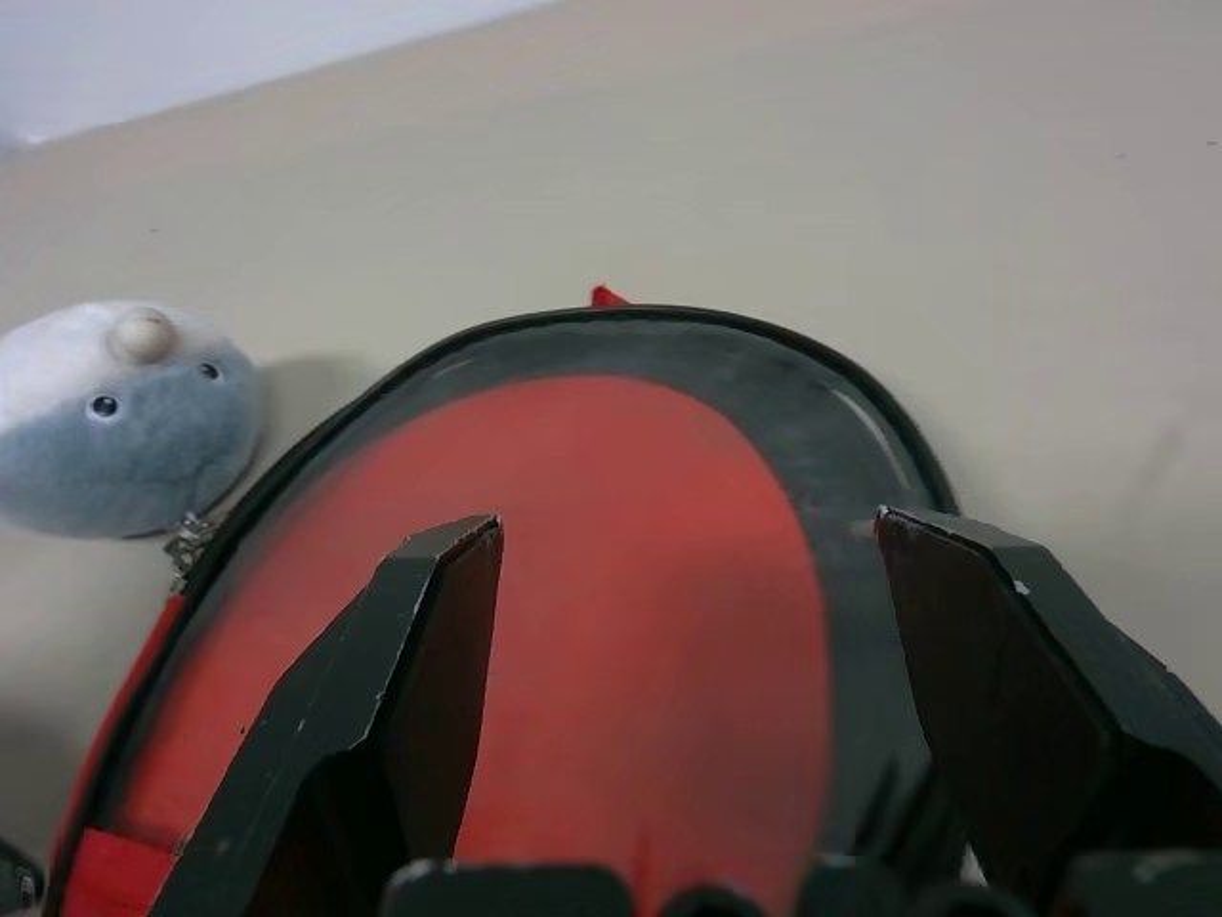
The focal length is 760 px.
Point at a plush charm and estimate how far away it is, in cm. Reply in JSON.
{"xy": [128, 400], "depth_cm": 22.5}
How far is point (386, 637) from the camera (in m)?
0.069
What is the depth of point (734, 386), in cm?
19.9
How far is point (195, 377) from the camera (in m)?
0.239
